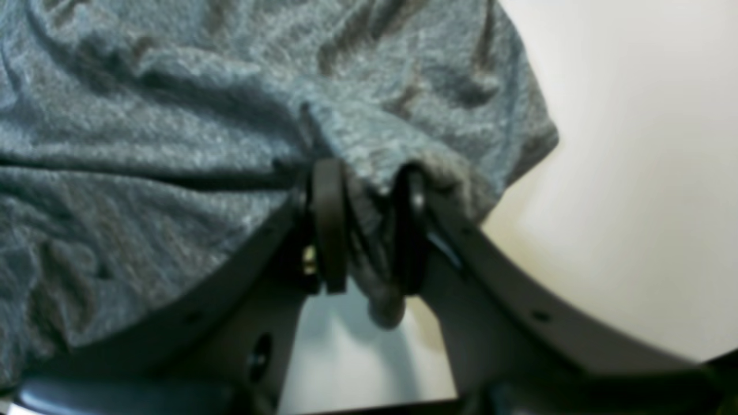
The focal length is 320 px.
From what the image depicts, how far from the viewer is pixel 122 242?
0.14 metres

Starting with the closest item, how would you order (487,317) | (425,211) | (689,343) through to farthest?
1. (487,317)
2. (425,211)
3. (689,343)

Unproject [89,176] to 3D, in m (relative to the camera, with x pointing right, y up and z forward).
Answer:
(-0.133, 0.015, 0.148)

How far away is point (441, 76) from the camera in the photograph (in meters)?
0.14

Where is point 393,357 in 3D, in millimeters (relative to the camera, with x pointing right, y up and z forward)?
(10, -67, 141)

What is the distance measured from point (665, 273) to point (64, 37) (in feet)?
1.01

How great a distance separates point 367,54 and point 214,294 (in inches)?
5.15

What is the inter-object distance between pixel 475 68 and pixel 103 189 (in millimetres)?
180

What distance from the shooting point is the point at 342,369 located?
143 millimetres

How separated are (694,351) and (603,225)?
6.3 centimetres

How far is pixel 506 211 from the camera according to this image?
0.468ft

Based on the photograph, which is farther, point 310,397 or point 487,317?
point 310,397

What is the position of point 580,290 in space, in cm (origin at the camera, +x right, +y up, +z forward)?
(9.2, -3.6, 13.7)

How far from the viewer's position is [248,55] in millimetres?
154

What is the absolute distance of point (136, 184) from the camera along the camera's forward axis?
14.6 centimetres

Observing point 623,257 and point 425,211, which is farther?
point 623,257

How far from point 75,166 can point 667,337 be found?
28.1cm

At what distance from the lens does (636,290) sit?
0.14 metres

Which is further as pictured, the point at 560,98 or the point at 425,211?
the point at 560,98

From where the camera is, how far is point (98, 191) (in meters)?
0.15

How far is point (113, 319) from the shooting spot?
0.14 meters

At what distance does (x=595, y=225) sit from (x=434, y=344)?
0.292 ft

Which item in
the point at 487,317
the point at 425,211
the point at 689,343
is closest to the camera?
the point at 487,317
